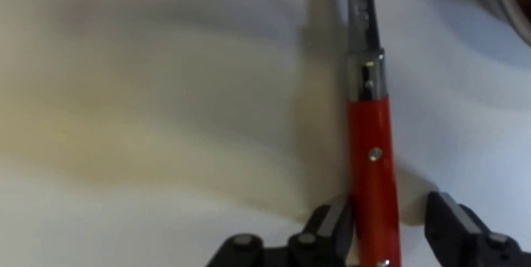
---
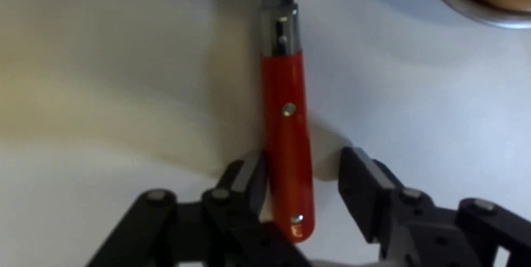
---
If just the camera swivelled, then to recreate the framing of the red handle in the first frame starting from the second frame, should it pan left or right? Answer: left
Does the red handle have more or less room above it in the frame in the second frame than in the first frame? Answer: less
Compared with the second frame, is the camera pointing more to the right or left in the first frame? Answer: left
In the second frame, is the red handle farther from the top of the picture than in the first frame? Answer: no
